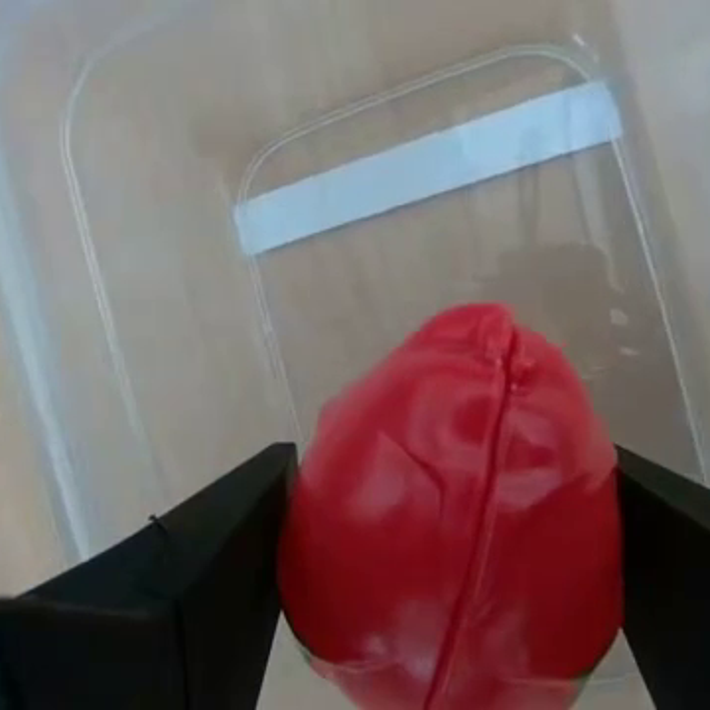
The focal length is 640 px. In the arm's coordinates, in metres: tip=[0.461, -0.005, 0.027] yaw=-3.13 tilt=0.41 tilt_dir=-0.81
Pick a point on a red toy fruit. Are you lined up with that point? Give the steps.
Red toy fruit: pixel (454, 503)
Where the gripper would land: (437, 466)
Gap right in the image ≈ 0.009 m
Gap up in the image ≈ 0.004 m
Image right, in the arm's axes = (cos(yaw), sin(yaw)) = (cos(-3.13), sin(-3.13)) = (-1.000, -0.012)
Image up, in the arm's axes = (-sin(yaw), cos(yaw)) = (0.012, -1.000)
Move = gap right × image right + gap up × image up = 0.009 × (-1.000, -0.012) + 0.004 × (0.012, -1.000) = (-0.009, -0.004) m
Target = tip + move = (0.461, -0.005) + (-0.009, -0.004) = (0.452, -0.009) m
Length of the move = √((-0.009)² + (-0.004)²) = 0.010 m
Lined up (within 0.02 m)? 0.010 < 0.02, so yes
